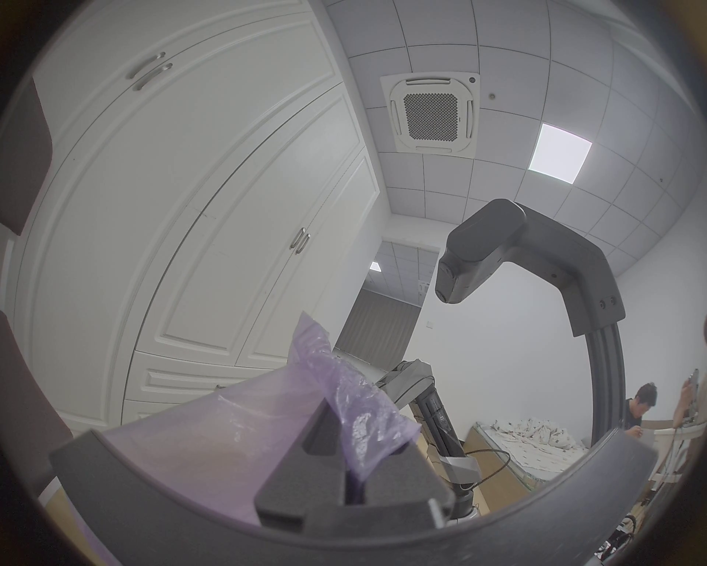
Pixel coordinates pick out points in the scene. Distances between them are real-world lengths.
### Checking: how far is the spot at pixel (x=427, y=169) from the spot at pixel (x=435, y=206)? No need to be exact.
Best guess: 0.6 metres.

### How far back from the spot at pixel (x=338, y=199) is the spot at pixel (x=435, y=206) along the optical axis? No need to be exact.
Around 1.6 metres deeper.

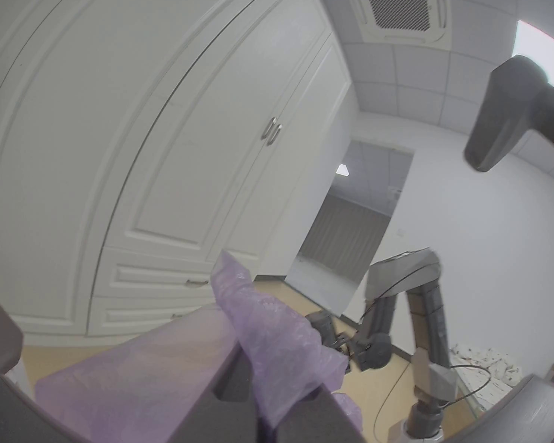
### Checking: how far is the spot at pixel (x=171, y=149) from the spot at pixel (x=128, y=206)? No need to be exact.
Best guess: 0.2 metres.

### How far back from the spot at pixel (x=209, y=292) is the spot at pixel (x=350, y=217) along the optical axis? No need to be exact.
Around 4.7 metres deeper.

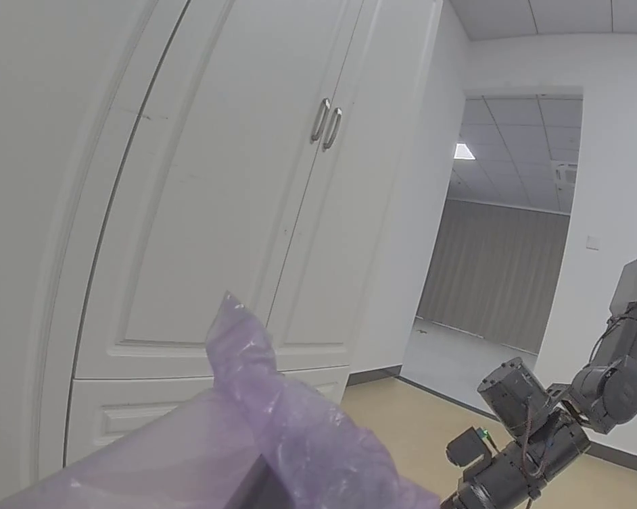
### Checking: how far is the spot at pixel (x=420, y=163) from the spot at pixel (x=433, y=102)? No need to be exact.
Best guess: 0.5 metres.

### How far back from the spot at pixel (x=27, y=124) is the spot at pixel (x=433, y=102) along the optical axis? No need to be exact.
Around 1.9 metres deeper.

